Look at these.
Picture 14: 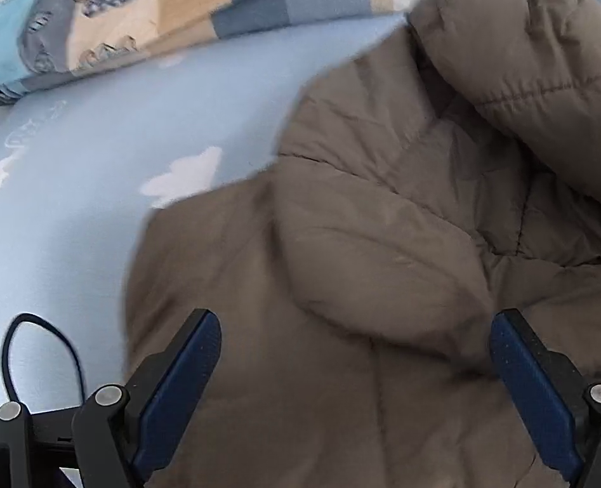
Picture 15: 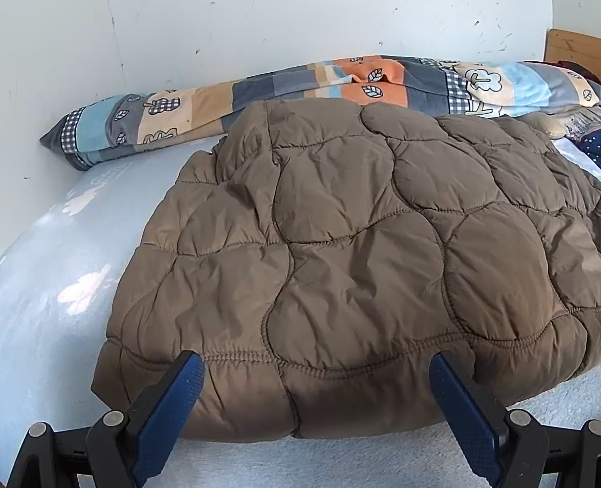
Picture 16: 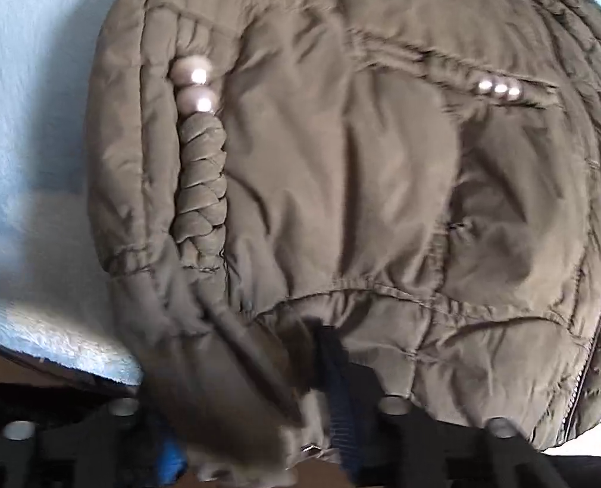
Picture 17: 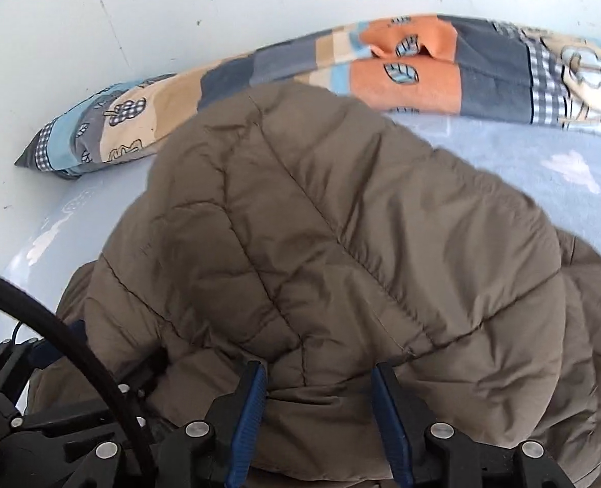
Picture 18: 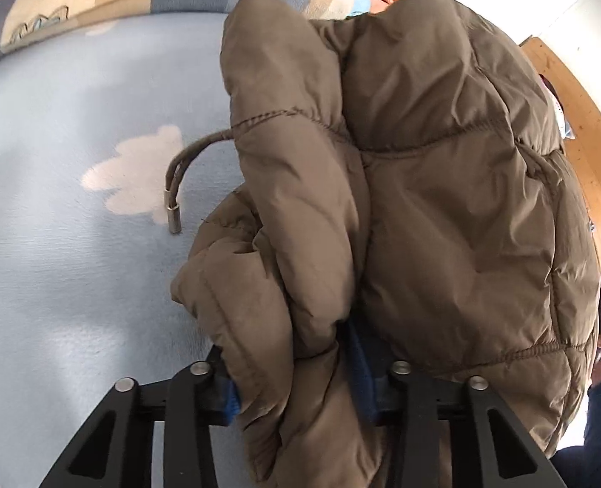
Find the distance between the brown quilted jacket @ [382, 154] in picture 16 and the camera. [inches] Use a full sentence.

The camera sees the brown quilted jacket @ [382, 154] in picture 16 at a depth of 4.5 inches.

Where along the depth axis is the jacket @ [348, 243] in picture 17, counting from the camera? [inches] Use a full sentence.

The jacket @ [348, 243] in picture 17 sits 5.2 inches from the camera.

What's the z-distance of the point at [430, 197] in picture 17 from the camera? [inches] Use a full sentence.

As far as I can tell, the point at [430, 197] in picture 17 is 5.3 inches from the camera.

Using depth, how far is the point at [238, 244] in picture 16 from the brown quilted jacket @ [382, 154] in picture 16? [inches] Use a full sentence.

The distance of the point at [238, 244] in picture 16 from the brown quilted jacket @ [382, 154] in picture 16 is about 2.1 inches.

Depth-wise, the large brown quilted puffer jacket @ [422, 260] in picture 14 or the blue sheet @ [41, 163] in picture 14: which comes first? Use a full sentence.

Of the large brown quilted puffer jacket @ [422, 260] in picture 14 and the blue sheet @ [41, 163] in picture 14, the camera is closer to the large brown quilted puffer jacket.

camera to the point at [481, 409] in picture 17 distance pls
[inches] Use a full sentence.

The point at [481, 409] in picture 17 has a depth from the camera of 3.2 inches.

